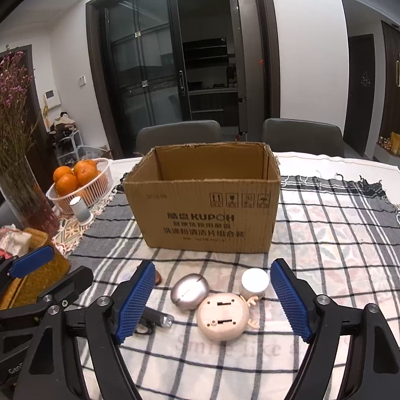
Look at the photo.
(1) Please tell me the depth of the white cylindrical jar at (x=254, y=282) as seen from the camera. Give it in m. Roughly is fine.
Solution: 0.24
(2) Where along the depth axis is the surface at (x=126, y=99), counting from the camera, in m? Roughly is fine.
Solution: 1.51
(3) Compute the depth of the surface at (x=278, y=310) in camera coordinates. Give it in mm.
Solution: 227
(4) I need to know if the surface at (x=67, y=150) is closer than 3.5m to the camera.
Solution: yep
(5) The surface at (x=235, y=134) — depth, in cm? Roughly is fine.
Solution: 293
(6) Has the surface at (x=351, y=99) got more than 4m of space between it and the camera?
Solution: nope
